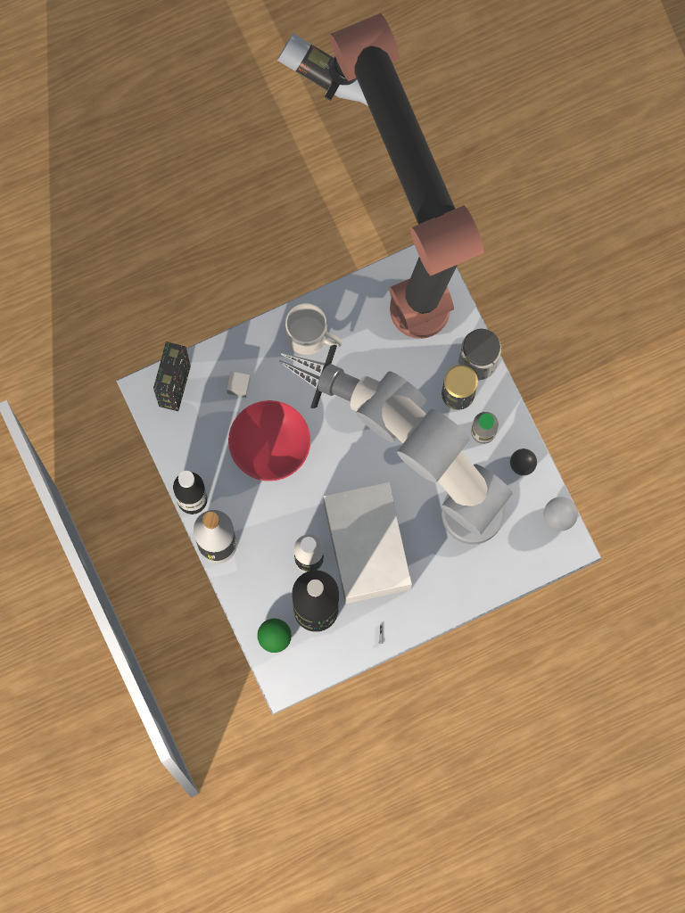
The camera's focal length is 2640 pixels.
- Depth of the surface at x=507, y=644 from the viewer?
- The surface at x=507, y=644 sits 19.9 ft from the camera.
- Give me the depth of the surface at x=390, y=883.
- The surface at x=390, y=883 has a depth from the camera of 19.6 ft.
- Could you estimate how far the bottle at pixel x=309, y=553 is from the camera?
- The z-distance from the camera to the bottle at pixel x=309, y=553 is 16.5 ft.
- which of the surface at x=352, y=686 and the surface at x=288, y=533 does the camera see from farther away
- When the surface at x=352, y=686 and the surface at x=288, y=533 are compared by camera distance, the farther is the surface at x=352, y=686.
